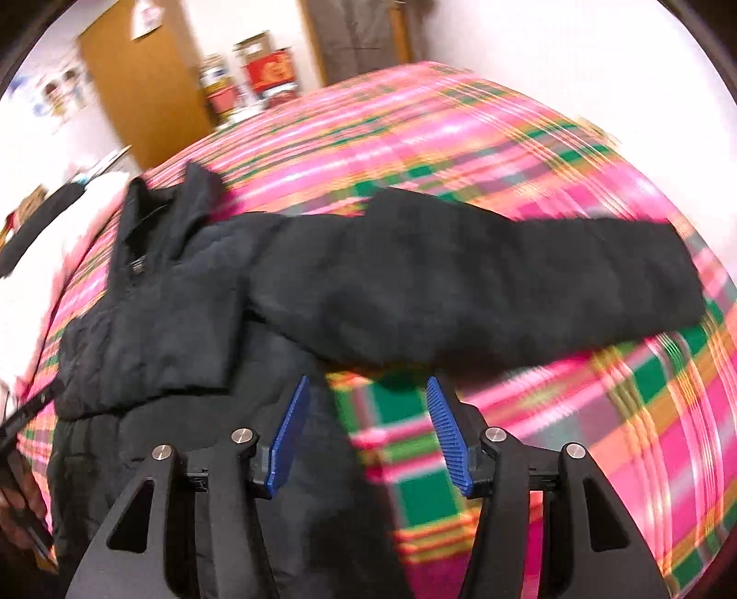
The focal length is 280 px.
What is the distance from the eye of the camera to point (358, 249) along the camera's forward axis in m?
0.219

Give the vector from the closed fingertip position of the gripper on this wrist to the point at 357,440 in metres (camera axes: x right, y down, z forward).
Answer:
(-0.007, 0.056, 0.057)

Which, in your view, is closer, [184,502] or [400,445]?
[184,502]

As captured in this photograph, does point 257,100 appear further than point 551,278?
Yes

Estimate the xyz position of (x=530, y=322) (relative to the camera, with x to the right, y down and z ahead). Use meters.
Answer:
(0.119, 0.009, 0.181)

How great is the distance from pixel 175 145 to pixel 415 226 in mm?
2469

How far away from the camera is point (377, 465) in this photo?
0.568 feet

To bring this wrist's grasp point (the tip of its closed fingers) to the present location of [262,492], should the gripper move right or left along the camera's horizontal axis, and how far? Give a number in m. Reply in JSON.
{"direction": "left", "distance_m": 0.028}

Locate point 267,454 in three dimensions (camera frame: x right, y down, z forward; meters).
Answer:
(-0.027, 0.040, 0.067)

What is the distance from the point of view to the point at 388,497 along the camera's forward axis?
159 millimetres

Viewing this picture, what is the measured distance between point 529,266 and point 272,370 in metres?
0.219

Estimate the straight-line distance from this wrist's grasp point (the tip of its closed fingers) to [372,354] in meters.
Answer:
0.059

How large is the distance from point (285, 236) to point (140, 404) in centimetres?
23.2

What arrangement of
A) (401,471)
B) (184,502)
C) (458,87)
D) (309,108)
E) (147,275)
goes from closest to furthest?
(184,502), (401,471), (147,275), (458,87), (309,108)

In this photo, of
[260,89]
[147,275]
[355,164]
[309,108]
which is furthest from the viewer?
[260,89]

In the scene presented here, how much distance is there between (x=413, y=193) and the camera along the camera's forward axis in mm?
230

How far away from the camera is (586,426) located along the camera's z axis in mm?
146

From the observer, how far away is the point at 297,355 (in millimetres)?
204

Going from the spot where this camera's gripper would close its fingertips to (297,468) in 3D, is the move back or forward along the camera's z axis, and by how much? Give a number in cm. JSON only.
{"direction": "forward", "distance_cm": 2.1}

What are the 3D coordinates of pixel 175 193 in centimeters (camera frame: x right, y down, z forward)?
(-36.8, -22.3, 41.9)

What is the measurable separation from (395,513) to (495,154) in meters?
0.427

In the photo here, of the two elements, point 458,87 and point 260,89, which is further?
point 260,89

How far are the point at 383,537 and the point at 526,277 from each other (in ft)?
0.700

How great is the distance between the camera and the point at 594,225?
201 mm

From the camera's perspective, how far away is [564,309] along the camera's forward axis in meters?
0.184

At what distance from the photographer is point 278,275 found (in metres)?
0.236

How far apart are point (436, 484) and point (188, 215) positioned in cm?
39.7
